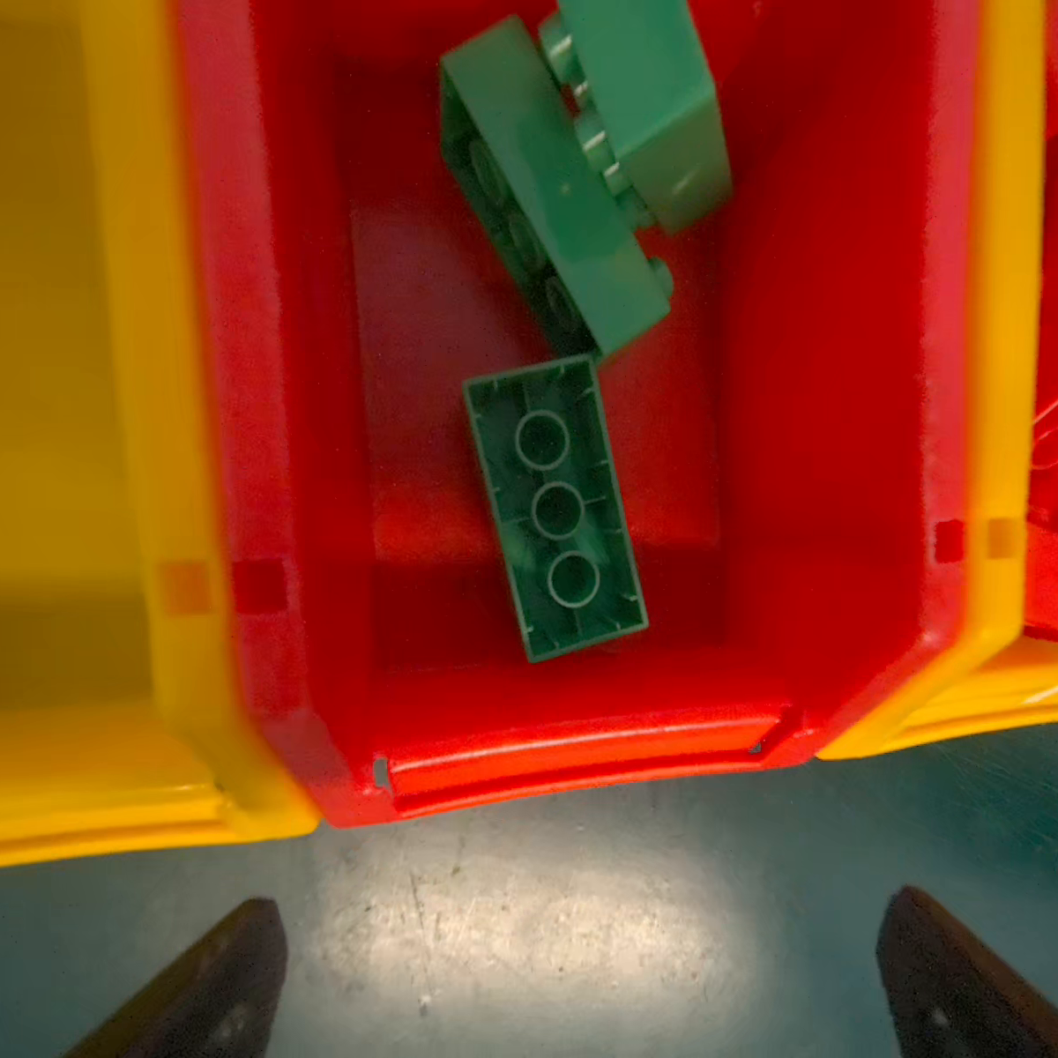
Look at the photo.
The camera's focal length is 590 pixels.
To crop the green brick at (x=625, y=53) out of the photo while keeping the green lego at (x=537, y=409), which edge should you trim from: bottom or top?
Top.
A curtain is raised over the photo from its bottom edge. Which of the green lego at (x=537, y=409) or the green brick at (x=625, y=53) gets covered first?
The green lego.
